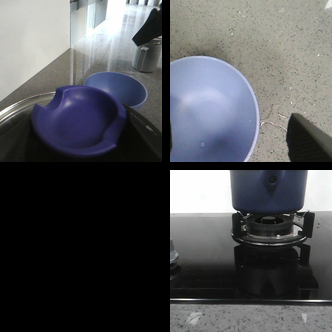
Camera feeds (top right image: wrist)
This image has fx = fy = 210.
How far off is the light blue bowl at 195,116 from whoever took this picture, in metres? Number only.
0.306
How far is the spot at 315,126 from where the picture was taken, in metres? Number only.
0.101
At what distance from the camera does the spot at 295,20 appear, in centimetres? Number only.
35.3
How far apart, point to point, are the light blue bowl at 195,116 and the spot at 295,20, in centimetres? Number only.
22.0
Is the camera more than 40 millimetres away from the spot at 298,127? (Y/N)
Y
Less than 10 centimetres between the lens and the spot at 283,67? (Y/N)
N
